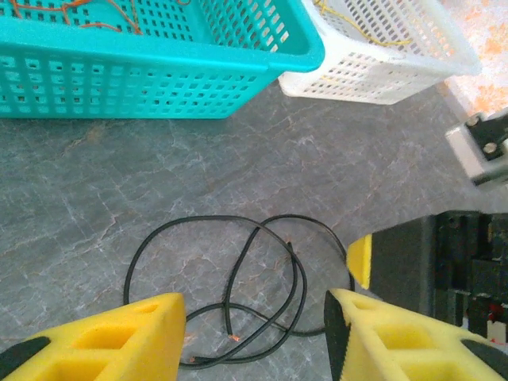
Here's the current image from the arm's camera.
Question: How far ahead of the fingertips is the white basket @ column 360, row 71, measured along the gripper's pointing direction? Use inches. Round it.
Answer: 10 in

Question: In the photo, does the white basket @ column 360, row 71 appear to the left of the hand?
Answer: No

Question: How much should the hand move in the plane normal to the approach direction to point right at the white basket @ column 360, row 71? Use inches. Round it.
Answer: Right: 4 in, then up: 2 in

